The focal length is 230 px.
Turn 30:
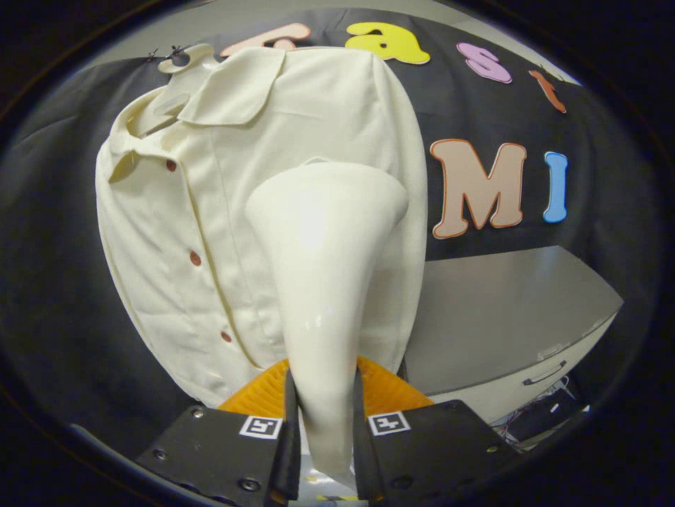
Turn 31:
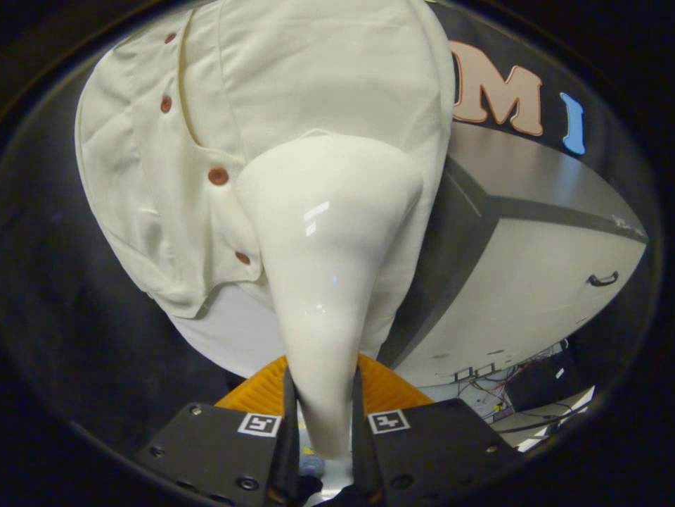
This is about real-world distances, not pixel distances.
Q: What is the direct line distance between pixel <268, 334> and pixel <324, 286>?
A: 17.7 centimetres
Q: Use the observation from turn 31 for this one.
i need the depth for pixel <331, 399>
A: 9.4 centimetres
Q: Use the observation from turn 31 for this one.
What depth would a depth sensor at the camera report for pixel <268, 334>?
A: 24.0 centimetres
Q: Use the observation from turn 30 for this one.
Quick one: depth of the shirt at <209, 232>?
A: 18.0 centimetres
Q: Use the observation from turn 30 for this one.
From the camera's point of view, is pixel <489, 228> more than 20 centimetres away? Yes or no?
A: yes
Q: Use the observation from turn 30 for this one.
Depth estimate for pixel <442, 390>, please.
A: 19.7 centimetres
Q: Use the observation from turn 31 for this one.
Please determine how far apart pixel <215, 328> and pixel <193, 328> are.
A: 4.7 centimetres
